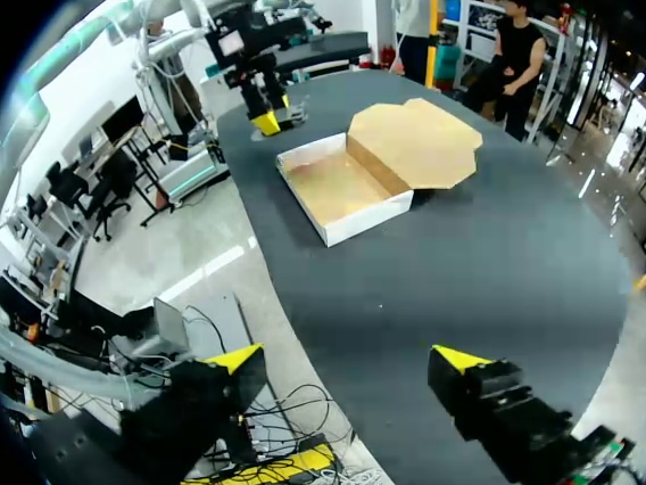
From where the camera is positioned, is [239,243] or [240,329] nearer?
[240,329]

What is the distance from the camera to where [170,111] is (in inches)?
53.25

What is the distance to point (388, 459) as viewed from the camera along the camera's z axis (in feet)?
0.560

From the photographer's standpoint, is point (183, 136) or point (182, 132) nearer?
point (183, 136)

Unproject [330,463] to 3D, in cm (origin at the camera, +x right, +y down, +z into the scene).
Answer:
(0.4, 85.1, 62.6)

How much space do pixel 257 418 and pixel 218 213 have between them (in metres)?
1.289

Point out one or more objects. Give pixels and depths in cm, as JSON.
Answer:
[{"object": "box", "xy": [345, 188], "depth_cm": 39.3}]

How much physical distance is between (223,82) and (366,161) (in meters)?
2.808

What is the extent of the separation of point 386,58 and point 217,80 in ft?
7.719

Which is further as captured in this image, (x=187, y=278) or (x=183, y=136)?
(x=183, y=136)

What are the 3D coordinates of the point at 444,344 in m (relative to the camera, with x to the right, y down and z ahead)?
(0.140, 0.118, 0.234)

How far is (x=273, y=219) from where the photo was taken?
0.380 metres

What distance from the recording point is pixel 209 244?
1396 millimetres

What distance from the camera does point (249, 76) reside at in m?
0.219

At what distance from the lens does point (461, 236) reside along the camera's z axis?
312 millimetres

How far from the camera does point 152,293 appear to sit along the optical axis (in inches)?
49.40

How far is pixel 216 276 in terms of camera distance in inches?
49.10

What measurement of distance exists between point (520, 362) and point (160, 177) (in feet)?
6.798
